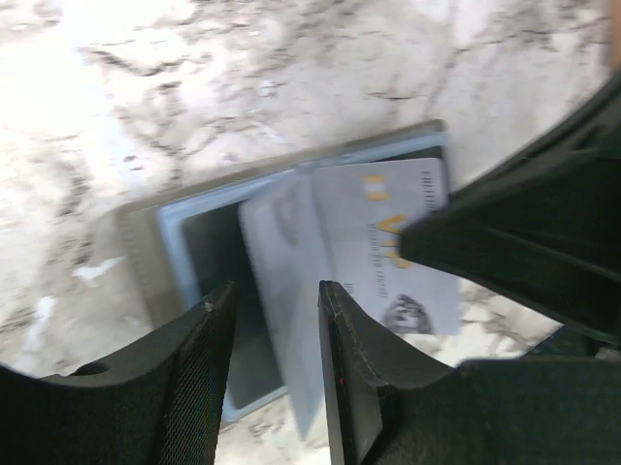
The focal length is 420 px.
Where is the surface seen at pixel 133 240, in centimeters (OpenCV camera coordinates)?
(-6.9, 0.3, 16.0)

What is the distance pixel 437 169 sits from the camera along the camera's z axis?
0.515 feet

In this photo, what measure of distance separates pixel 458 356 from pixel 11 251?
236mm

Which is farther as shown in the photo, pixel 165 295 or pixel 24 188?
pixel 165 295

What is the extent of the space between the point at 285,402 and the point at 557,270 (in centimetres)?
13.6

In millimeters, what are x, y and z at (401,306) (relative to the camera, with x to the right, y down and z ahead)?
(41, 34, 191)

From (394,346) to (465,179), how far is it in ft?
0.545

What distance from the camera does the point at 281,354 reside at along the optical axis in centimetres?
18.3

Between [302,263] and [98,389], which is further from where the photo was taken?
[302,263]

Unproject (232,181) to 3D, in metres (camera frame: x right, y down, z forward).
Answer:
(-0.033, -0.021, 0.174)

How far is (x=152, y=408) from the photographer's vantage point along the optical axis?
0.061m

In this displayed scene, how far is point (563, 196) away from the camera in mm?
129

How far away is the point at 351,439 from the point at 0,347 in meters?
0.139

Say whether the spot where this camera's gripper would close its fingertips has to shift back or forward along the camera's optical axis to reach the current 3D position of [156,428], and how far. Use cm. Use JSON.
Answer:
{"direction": "back", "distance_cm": 8.5}

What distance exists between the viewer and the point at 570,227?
0.132m

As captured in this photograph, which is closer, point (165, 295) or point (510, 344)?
point (165, 295)

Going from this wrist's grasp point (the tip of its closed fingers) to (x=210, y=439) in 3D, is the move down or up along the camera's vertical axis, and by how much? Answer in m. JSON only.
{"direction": "down", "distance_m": 0.031}

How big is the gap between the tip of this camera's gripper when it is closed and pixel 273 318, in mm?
34

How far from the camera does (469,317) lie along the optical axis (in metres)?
0.254

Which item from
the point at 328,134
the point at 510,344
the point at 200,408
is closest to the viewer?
the point at 200,408

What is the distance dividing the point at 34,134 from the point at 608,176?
18.0 cm

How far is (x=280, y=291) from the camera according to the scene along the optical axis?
17.7 cm

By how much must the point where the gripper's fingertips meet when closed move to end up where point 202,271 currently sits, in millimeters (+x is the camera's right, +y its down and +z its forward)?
(-32, -5, 20)

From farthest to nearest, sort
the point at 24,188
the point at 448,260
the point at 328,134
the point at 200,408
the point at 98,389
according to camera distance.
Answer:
the point at 328,134
the point at 448,260
the point at 24,188
the point at 200,408
the point at 98,389

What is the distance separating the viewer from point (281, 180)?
0.592ft

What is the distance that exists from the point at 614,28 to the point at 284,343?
267mm

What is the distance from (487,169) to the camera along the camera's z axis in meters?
0.236
